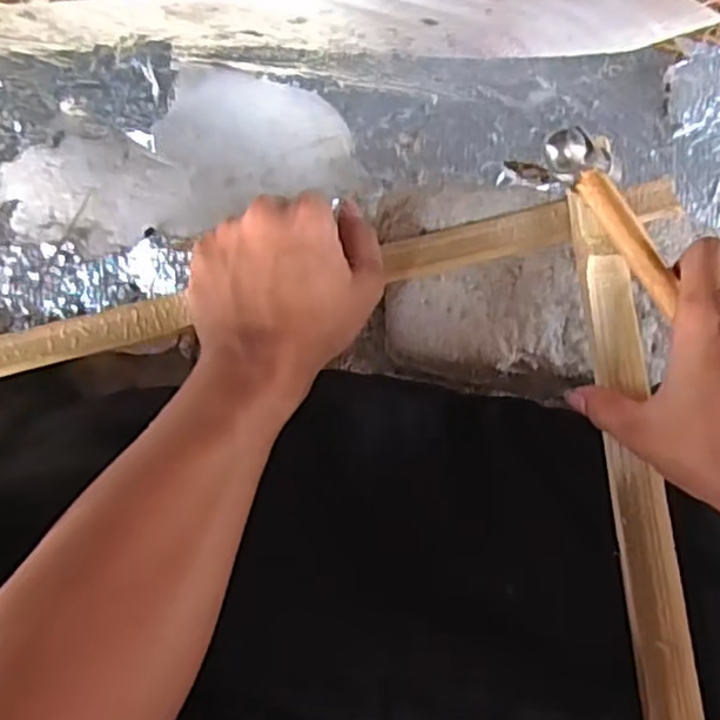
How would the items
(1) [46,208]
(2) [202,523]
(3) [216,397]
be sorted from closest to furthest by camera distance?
(2) [202,523] < (3) [216,397] < (1) [46,208]

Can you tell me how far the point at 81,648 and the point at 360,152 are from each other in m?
0.390

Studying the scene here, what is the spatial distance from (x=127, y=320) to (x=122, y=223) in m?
0.120

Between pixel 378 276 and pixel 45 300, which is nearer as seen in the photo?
pixel 378 276

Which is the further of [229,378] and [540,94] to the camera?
[540,94]

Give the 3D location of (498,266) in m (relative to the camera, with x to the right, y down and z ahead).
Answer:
(0.084, -0.054, 0.426)

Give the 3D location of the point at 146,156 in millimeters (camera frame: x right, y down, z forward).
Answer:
(-148, -140, 528)

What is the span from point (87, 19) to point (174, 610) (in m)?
0.605

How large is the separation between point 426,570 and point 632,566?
10.7 cm

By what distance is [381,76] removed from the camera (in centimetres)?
56.1

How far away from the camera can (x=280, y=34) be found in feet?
2.219

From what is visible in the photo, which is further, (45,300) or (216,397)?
(45,300)

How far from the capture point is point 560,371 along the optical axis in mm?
418

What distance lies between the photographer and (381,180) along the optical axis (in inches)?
21.03

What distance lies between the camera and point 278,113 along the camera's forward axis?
1.811 feet

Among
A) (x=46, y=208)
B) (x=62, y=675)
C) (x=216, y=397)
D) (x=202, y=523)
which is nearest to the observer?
(x=62, y=675)

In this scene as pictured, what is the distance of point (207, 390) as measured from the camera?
358mm

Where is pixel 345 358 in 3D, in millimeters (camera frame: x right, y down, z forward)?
(-8, 1, 506)

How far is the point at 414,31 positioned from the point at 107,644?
2.032ft

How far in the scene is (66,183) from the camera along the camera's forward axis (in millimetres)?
518

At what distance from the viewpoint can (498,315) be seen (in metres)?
0.423

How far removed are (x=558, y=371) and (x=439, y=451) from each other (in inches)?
3.49

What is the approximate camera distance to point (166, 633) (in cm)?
28.7
